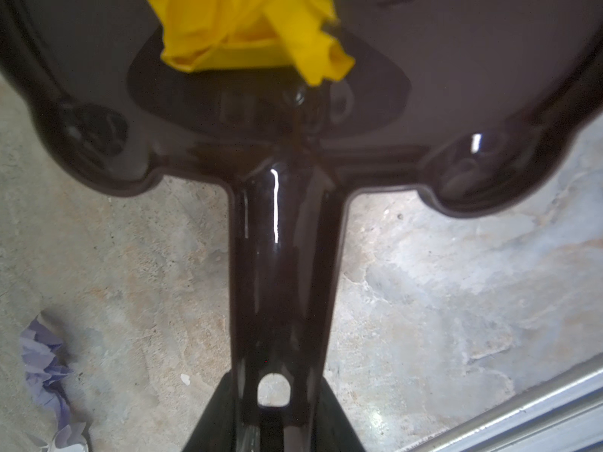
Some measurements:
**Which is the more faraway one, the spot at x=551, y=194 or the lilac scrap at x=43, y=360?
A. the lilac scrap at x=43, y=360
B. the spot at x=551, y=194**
A

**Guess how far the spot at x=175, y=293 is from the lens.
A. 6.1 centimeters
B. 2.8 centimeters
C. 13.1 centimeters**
C

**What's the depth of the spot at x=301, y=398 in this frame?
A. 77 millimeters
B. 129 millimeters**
A

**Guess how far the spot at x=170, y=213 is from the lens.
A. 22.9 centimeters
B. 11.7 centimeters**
B

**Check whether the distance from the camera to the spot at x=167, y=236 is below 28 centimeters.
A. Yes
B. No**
A

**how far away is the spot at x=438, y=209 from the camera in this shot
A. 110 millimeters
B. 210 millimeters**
A

